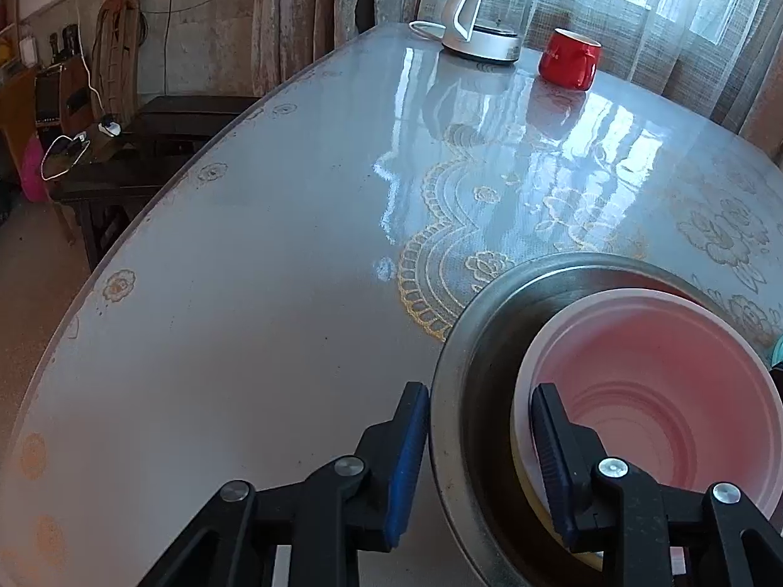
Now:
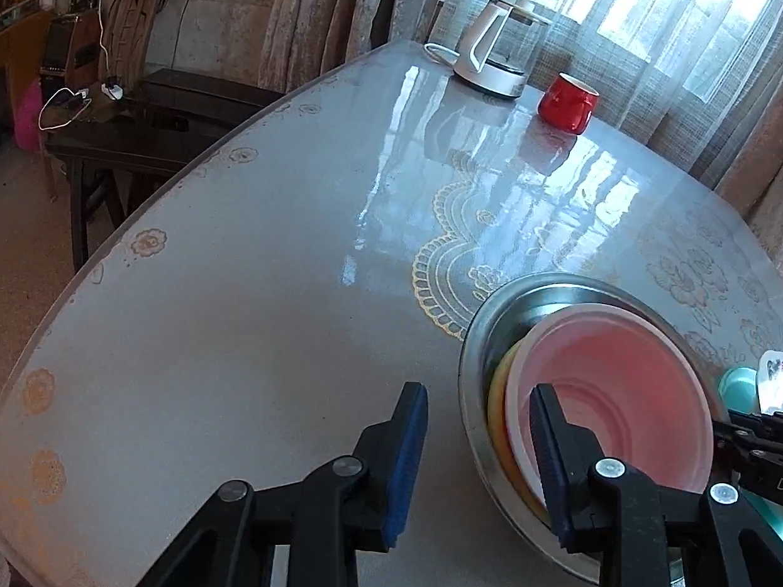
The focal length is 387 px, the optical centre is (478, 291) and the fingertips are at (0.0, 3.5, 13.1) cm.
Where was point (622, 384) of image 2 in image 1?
[668, 377]
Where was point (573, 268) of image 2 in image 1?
[594, 240]
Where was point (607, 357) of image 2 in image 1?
[646, 347]
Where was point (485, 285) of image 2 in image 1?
[487, 274]
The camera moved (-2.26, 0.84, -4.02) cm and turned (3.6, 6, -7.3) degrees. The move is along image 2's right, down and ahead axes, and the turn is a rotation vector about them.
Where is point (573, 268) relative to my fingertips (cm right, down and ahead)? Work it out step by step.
In image 1: (594, 240)
Lens distortion: too large to triangulate
Depth ~ 33.3 cm
Right of the camera = (x - centre x) * depth / focal length = (573 - 478) * 33.3 / 387 = 8.2 cm
Down from the camera = (y - centre y) * depth / focal length = (268 - 291) * 33.3 / 387 = -2.0 cm
Offset = (right, down, depth) - fingertips = (8.2, -2.0, 33.3) - (0.0, 3.5, 13.1) = (8.2, -5.5, 20.2) cm
Between the fingers? no
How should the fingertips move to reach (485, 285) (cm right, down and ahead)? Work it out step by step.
In image 1: (487, 274)
Lens distortion: small
Corrected for the turn = (487, 274) rotated by (-3.6, -6, 7.3) degrees = (447, 297)
Shift in x = 447 - 485 = -38 px
Pixels from centre = 447 - 478 = -31 px
Depth = (focal length * move right - pixels from centre * move ahead) / shift = (387 * (-2.26) - (-31) * (-4.02)) / (-38) = (-874.62 - 124.62) / (-38) = -999.24 / (-38) = 26.3 cm
Right of the camera = (x - centre x) * depth / focal length = (485 - 478) * 26.3 / 387 = 0.5 cm
Down from the camera = (y - centre y) * depth / focal length = (285 - 291) * 26.3 / 387 = -0.4 cm
Offset = (right, down, depth) - fingertips = (0.5, -0.4, 26.3) - (0.0, 3.5, 13.1) = (0.5, -3.9, 13.2) cm
Between the fingers? no
